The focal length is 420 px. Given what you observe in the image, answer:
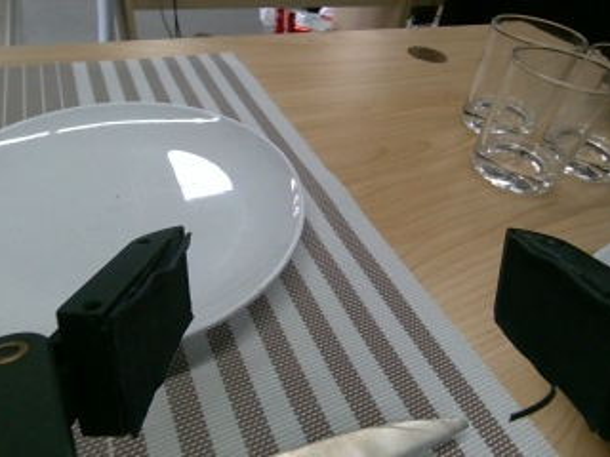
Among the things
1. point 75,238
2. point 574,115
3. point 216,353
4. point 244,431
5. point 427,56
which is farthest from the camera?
point 427,56

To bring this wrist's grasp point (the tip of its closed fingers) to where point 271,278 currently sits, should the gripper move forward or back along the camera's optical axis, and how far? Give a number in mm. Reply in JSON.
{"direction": "forward", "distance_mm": 82}

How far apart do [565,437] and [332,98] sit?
1.004 feet

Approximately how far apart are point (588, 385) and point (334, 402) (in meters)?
0.122

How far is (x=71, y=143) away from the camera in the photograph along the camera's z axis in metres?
0.267

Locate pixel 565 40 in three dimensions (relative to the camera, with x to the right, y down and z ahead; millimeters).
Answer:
(211, -153, 332)

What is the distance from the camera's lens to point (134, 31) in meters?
1.473

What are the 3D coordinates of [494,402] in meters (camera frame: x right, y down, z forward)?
(0.085, 0.078, 0.183)

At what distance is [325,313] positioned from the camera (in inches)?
8.17

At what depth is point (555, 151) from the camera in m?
0.276

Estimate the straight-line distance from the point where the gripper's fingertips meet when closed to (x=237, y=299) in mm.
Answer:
86

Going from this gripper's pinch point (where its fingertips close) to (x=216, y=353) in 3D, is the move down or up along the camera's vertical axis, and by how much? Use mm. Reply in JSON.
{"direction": "down", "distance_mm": 48}

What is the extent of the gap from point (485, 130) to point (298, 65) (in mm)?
206

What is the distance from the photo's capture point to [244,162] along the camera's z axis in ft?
0.902

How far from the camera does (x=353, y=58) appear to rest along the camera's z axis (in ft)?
1.492

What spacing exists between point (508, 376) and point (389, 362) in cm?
5.7

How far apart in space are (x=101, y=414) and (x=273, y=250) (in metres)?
0.151

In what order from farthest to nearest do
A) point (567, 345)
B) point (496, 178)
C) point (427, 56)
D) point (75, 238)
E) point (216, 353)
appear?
1. point (427, 56)
2. point (496, 178)
3. point (75, 238)
4. point (216, 353)
5. point (567, 345)

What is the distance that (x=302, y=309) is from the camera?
20.8 cm

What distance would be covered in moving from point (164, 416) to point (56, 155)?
18.4 cm

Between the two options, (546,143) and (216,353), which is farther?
(546,143)

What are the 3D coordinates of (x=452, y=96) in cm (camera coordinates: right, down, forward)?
(14.8, -13.3, 41.4)

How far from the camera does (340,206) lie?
26.9 centimetres

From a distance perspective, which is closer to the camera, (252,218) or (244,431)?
(244,431)

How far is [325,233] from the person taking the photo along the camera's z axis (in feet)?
0.816

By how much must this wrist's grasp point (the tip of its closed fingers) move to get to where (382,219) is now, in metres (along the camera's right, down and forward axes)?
(0.039, -0.013, 0.151)

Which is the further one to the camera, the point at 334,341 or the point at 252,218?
the point at 252,218
